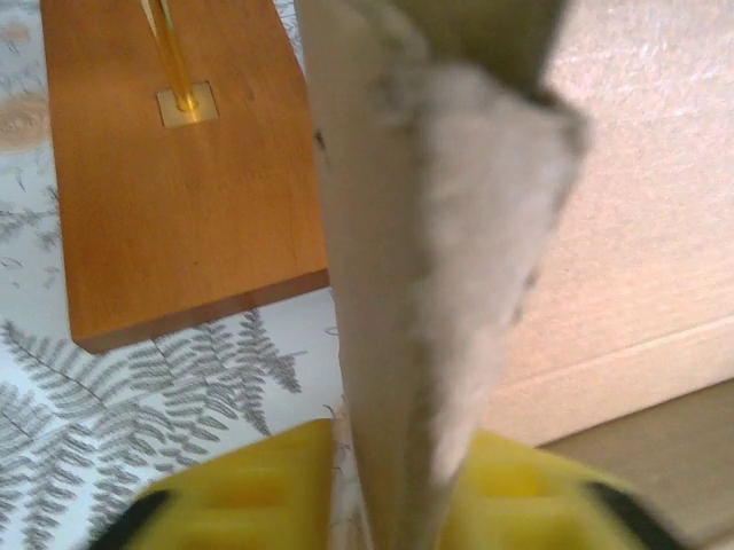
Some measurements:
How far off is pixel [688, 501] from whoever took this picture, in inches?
6.5

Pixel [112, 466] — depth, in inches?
6.2

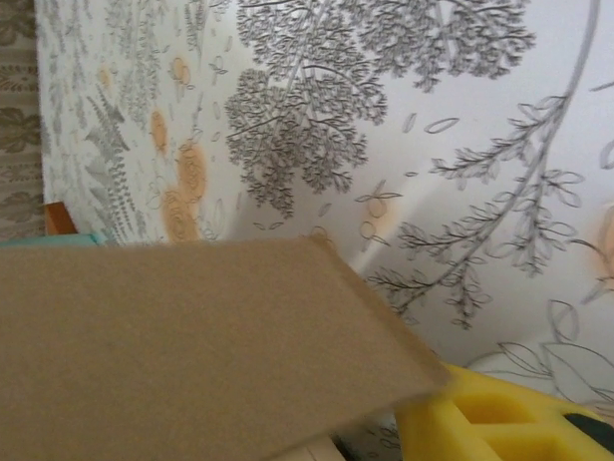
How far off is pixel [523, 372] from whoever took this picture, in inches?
4.1

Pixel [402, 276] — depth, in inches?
4.9

